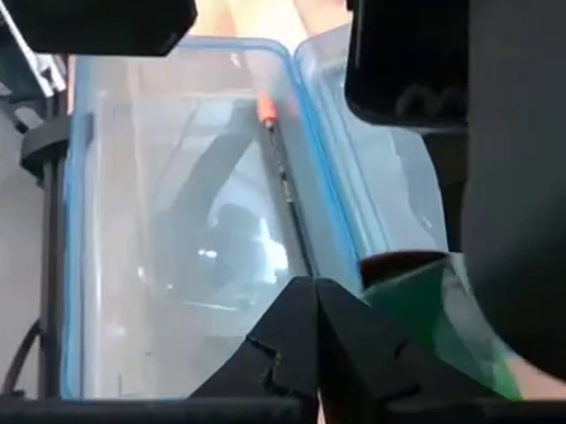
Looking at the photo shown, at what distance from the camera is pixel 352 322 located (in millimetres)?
82

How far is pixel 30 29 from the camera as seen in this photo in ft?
0.265

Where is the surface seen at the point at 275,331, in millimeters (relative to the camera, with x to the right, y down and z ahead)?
(-1, 19, 77)

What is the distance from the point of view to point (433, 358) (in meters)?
0.069

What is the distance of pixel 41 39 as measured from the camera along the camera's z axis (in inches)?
3.26

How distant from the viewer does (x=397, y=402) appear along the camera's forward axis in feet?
0.193

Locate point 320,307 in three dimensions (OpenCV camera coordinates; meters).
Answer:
(0.007, 0.017, 0.089)

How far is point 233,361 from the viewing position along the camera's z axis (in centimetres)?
6.8

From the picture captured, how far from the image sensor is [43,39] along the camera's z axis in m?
0.083

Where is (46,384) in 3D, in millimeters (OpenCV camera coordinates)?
(-134, 97, 272)

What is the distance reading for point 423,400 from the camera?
5.8cm

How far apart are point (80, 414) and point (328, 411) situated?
0.063 metres

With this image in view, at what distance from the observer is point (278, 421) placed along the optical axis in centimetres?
3.5

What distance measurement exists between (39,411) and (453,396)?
1.82 inches
